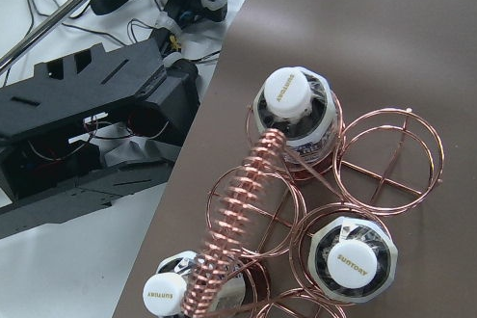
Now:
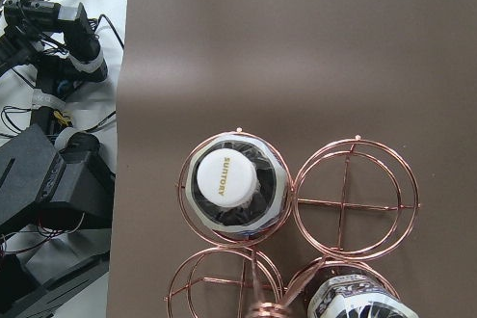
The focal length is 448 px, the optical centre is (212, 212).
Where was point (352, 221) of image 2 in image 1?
[386, 195]
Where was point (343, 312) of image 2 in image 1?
[339, 226]
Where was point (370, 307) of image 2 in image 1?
[361, 229]
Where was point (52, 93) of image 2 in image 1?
[174, 19]
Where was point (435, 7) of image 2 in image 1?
out of view
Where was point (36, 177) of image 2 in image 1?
[140, 78]
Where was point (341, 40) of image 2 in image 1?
[435, 39]
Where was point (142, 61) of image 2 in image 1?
[258, 9]
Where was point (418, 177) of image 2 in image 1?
[459, 177]
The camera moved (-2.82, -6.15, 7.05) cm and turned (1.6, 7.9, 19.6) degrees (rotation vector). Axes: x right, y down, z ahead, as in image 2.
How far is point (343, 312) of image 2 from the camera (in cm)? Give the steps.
In image 1: (339, 226)
Lens distortion: small
Without the rotation = (339, 226) rotated by (-1.6, -7.9, -19.6) degrees = (275, 206)
Shift in y = 206 - 312 = -106 px
Pixels from centre = 206 - 212 = -6 px
Depth = (focal length · move down - pixels from centre · move ahead) / shift = (448 · (-6.15) - (-6) · 7.05) / (-106) = (-2755.2 - (-42.3)) / (-106) = -2712.9 / (-106) = 25.6 cm
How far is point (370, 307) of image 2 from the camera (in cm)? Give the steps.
In image 1: (361, 229)
Lens distortion: small
Without the rotation = (361, 229) rotated by (-1.6, -7.9, -19.6) degrees = (295, 202)
Shift in y = 202 - 307 = -105 px
Pixels from centre = 202 - 212 = -10 px
Depth = (focal length · move down - pixels from centre · move ahead) / shift = (448 · (-6.15) - (-10) · 7.05) / (-105) = (-2755.2 - (-70.5)) / (-105) = -2684.7 / (-105) = 25.6 cm
